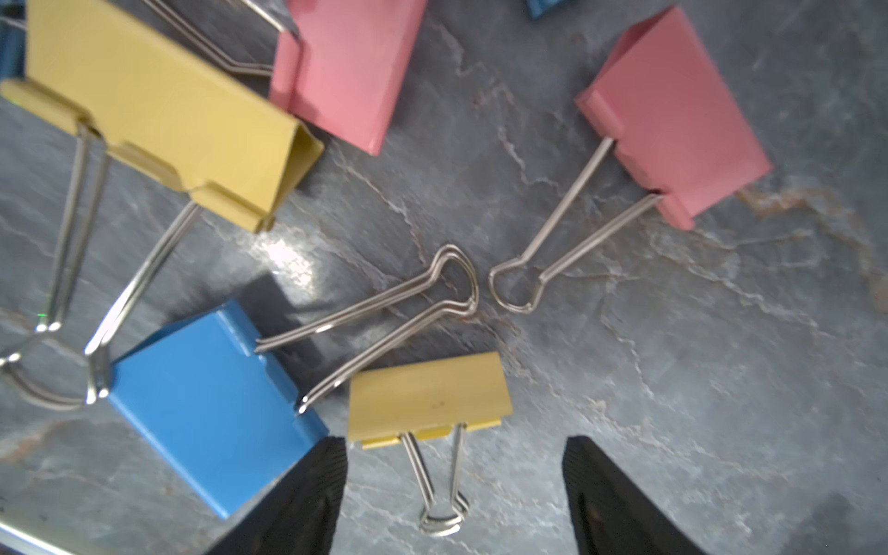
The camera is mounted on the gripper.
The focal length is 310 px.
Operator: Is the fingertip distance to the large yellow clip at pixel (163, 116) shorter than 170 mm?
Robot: Yes.
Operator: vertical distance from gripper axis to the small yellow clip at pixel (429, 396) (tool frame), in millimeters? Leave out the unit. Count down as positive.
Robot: -11
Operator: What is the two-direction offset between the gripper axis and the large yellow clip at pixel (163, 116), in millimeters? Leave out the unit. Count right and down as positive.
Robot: -59, -86
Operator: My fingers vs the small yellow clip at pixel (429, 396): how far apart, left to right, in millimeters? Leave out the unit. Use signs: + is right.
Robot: -6
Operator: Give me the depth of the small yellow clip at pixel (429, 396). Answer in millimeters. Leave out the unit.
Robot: 99
